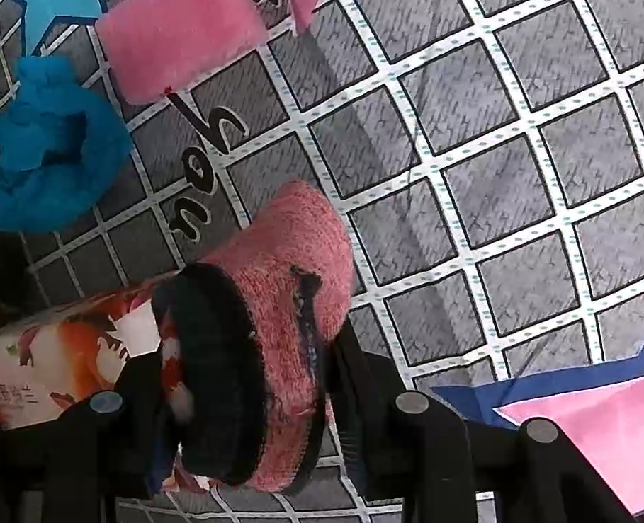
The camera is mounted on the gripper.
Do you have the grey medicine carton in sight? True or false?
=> False
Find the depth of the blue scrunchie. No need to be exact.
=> Approx. 0.18 meters
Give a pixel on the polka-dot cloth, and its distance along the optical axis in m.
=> Not visible
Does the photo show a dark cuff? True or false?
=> True
